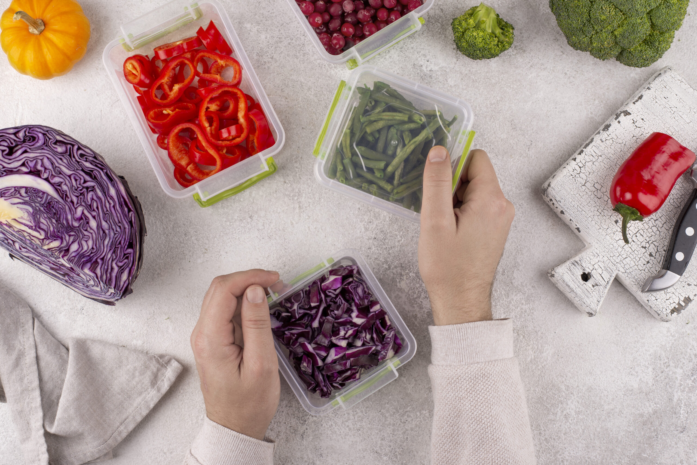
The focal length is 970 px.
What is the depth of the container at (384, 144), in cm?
86.2
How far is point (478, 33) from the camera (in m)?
0.854
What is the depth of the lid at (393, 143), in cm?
86.2
